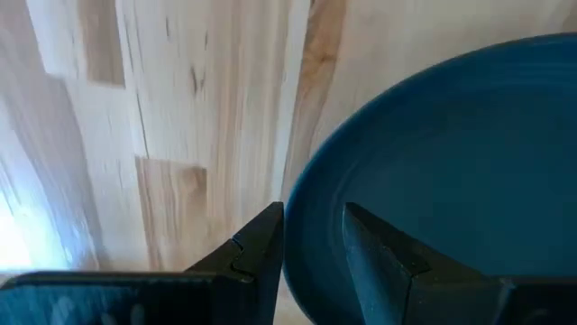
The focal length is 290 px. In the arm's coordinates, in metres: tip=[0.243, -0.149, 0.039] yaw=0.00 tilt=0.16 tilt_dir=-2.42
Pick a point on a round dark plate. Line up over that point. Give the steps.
Round dark plate: pixel (452, 156)
Spot straight below the gripper: (320, 169)
Offset right in the picture ≈ 0.063 m
Offset up in the picture ≈ 0.008 m
Picture right, in the arm's axes = (cos(yaw), sin(yaw)) = (cos(0.00), sin(0.00)) = (1.000, 0.000)
Picture up, in the arm's axes = (-sin(yaw), cos(yaw)) = (0.000, 1.000)
Move = offset right * picture right + offset up * picture up = 0.063 * (1.000, 0.000) + 0.008 * (0.000, 1.000) = (0.063, 0.008) m
New position = tip + move = (0.243, -0.149) + (0.063, 0.008) = (0.306, -0.141) m
Length of the move = sqrt(0.063^2 + 0.008^2) = 0.064 m
Lined up already (within 0.02 m)? 0.064 >= 0.02, so no
